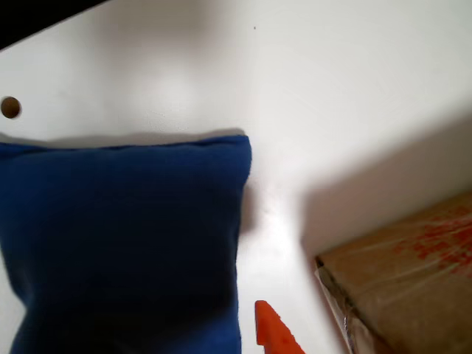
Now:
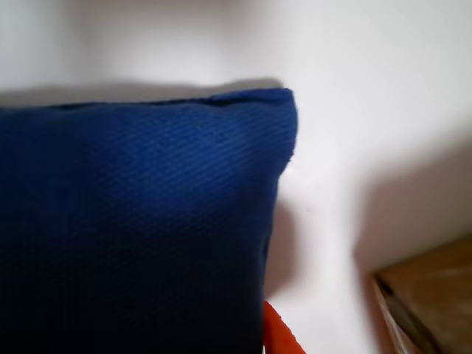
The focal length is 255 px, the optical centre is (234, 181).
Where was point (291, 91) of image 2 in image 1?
[247, 137]
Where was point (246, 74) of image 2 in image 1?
[220, 126]
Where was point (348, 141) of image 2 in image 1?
[288, 165]
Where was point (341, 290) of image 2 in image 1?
[296, 270]
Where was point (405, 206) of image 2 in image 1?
[332, 207]
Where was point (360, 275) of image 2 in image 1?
[307, 258]
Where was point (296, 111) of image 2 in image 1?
[250, 148]
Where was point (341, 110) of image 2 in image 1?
[281, 146]
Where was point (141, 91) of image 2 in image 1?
[155, 138]
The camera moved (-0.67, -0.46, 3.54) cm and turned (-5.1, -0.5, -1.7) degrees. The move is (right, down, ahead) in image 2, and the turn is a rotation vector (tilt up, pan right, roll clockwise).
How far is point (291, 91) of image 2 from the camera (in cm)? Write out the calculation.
In image 1: (247, 137)
Lens distortion: small
With the camera's turn undone = (247, 137) rotated by (5.1, 0.5, 1.7) degrees = (251, 114)
Shift in x = 251 − 291 = -40 px
Pixels from centre = 251 − 234 = 17 px
Depth = (focal length × move right − pixels from centre × move ahead) ÷ shift = (255 × (-0.67) − 17 × 3.54) ÷ (-40) = (-170.85 − 60.18) ÷ (-40) = -231.03 ÷ (-40) = 5.8 cm
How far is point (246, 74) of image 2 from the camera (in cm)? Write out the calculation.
In image 1: (220, 126)
Lens distortion: small
With the camera's turn undone = (220, 126) rotated by (5.1, 0.5, 1.7) degrees = (224, 101)
Shift in y = 101 − 74 = 27 px
Pixels from centre = 101 − 181 = -80 px
Depth = (focal length × move down − pixels from centre × move ahead) ÷ shift = (255 × (-0.46) − (-80) × 3.54) ÷ 27 = (-117.3 − (-283.2)) ÷ 27 = 165.9 ÷ 27 = 6.1 cm
